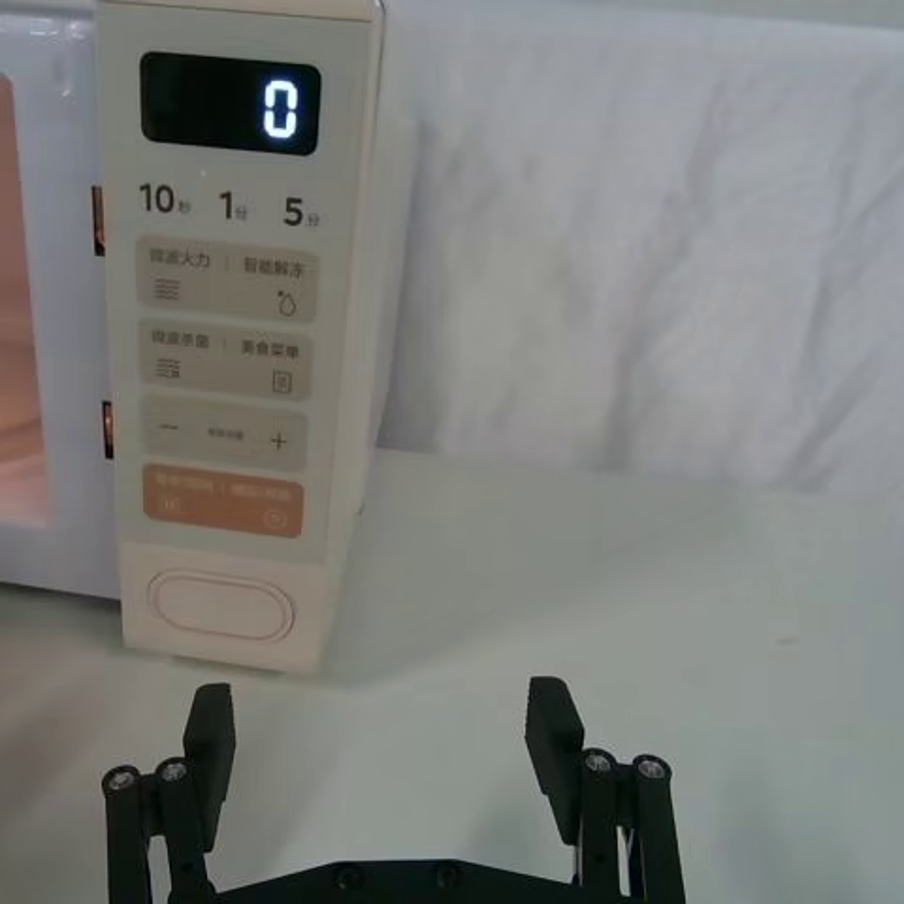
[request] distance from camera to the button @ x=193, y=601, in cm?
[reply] 28.4 cm
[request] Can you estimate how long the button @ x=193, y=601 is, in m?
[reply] 0.057 m
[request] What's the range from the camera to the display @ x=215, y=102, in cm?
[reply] 21.0 cm
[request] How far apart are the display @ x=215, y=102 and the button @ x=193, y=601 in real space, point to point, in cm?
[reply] 17.4 cm
